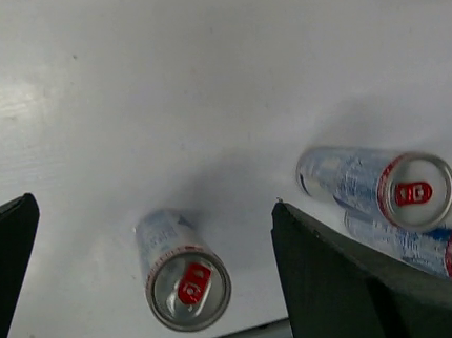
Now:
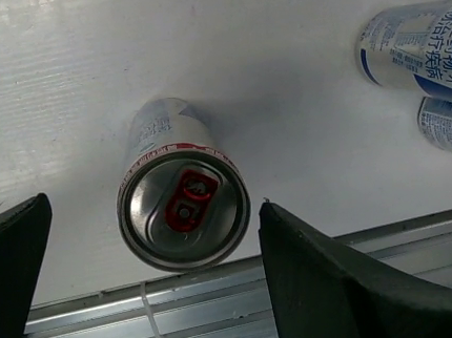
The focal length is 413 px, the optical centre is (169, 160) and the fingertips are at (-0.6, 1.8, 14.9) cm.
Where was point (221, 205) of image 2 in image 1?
[213, 284]
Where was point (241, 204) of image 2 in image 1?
[225, 283]
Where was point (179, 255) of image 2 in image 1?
[188, 321]
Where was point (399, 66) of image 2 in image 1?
[323, 189]
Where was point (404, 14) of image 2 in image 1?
[324, 155]
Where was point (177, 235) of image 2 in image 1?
[186, 307]
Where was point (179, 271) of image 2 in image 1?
[186, 334]
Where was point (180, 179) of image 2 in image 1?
[186, 269]
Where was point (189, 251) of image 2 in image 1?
[194, 318]
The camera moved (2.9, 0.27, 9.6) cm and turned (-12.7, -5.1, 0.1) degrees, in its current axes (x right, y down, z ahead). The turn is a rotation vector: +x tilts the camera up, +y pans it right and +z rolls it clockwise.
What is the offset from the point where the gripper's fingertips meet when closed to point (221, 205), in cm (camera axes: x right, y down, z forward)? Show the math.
Same point in image 1: (213, 284)
Lens distortion: small
Without the rotation = (213, 284) rotated by (12.7, 5.1, -0.1) degrees = (248, 190)
Shift in x = 248 - 221 = 27 px
Pixels from centre = 248 - 169 = 79 px
Depth = (focal length * move right - pixels from centre * move ahead) / shift = (413 * 2.9 - 79 * 9.6) / 27 = (1197.7 - 758.4) / 27 = 439.3 / 27 = 16.3 cm
Right of the camera = (x - centre x) * depth / focal length = (221 - 169) * 16.3 / 413 = 2.1 cm
Down from the camera = (y - centre y) * depth / focal length = (205 - 160) * 16.3 / 413 = 1.8 cm
From the fingertips = (right, down, depth) - fingertips = (2.1, 1.8, 16.3) - (-0.6, 1.8, 14.9) = (2.7, 0.0, 1.4) cm
Would the fingertips close on that exact spot? maybe
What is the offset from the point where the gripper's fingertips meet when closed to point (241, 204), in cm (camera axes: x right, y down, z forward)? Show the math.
Same point in image 1: (225, 283)
Lens distortion: small, but the shift is too small to rely on once the turn is undone
Estimated depth ~ 15.9 cm
Right of the camera = (x - centre x) * depth / focal length = (241 - 169) * 15.9 / 413 = 2.8 cm
Down from the camera = (y - centre y) * depth / focal length = (204 - 160) * 15.9 / 413 = 1.7 cm
From the fingertips = (right, down, depth) - fingertips = (2.8, 1.7, 15.9) - (-0.6, 1.8, 14.9) = (3.4, -0.1, 1.0) cm
Would the fingertips close on that exact spot? maybe
